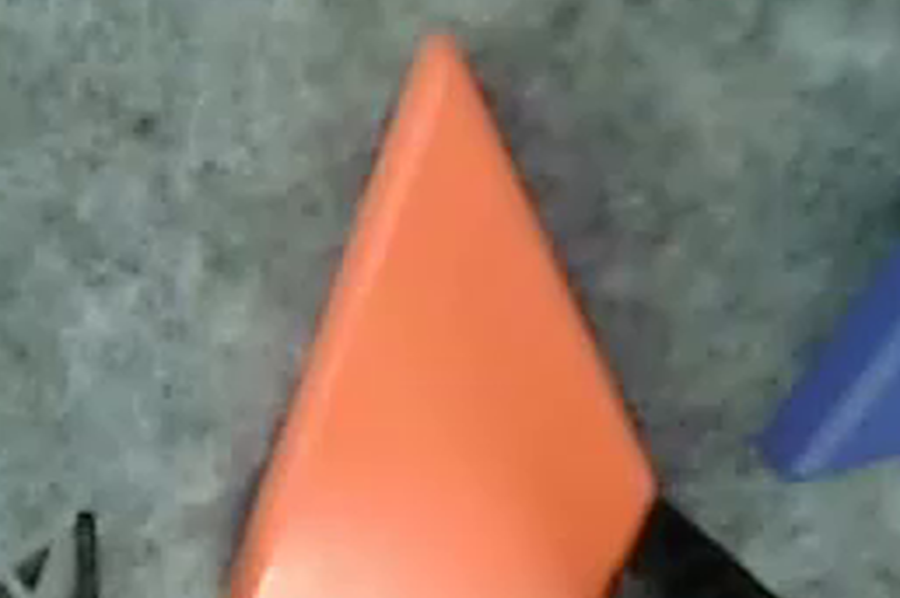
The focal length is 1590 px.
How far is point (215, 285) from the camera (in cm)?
10.5
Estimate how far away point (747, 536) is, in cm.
11.2
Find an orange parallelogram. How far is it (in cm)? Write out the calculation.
Pixel: (453, 498)
Edges: (271, 459), (611, 580)
Size in the image = √((611 - 271)² + (580 - 459)²) = 361 px
Physical size ≈ 2.4 cm
Distance from the camera = focal length × physical size / size in the image = 1590 × 2.4 / 361 = 10.6 cm
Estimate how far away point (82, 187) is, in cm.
10.3
